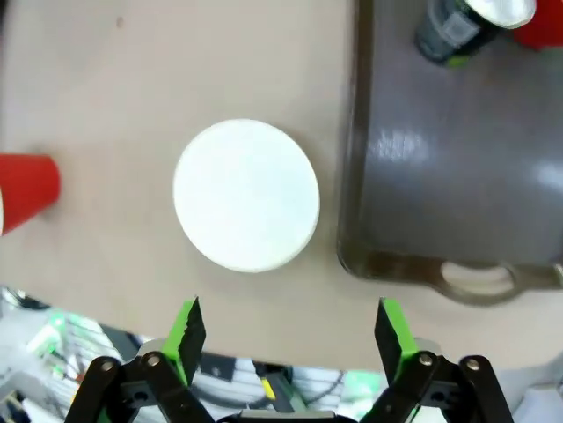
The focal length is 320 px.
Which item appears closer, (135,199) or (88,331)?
(135,199)

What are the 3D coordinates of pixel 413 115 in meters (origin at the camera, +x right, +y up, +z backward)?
(0.108, 0.087, -0.246)

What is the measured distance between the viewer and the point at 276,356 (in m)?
0.328

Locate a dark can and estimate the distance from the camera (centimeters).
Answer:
(457, 27), 15.0 centimeters

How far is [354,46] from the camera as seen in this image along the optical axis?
0.216 m

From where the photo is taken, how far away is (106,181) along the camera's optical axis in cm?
30.2

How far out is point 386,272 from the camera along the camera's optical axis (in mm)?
265

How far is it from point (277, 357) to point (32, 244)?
36.2cm

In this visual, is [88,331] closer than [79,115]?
No

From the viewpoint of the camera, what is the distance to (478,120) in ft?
0.781

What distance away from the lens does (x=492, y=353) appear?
29.6cm

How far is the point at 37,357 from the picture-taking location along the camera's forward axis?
1.622 feet

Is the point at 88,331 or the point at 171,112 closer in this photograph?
the point at 171,112

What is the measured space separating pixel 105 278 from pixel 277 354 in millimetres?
220

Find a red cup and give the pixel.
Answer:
[538,33]

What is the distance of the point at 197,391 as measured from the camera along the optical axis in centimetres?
54.3

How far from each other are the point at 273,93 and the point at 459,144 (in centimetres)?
16.9

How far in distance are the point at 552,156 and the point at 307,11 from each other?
0.273 meters

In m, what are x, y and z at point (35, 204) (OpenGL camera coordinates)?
(-0.271, 0.016, -0.271)
